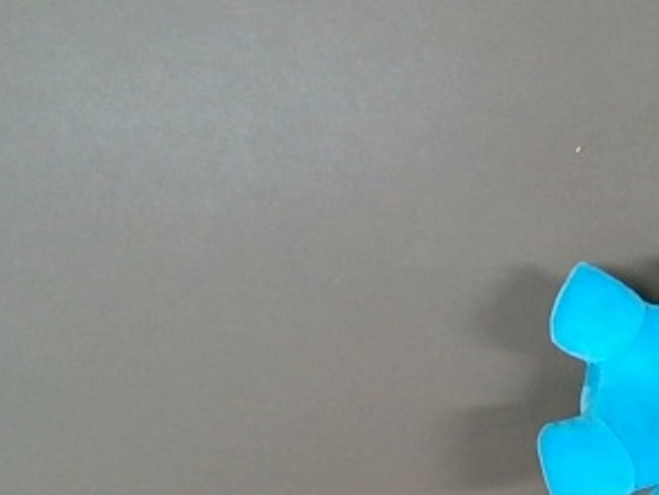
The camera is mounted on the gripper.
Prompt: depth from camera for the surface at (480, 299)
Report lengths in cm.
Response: The camera is 53.9 cm from the surface at (480, 299).

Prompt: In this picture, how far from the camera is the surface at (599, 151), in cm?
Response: Approximately 51.5 cm.

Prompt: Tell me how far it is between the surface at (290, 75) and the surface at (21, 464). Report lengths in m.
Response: Estimated: 0.314 m.

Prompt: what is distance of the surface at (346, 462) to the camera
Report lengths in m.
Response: 0.567 m or so.

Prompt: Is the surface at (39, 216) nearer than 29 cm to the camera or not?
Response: No

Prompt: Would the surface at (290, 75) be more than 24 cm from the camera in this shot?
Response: Yes

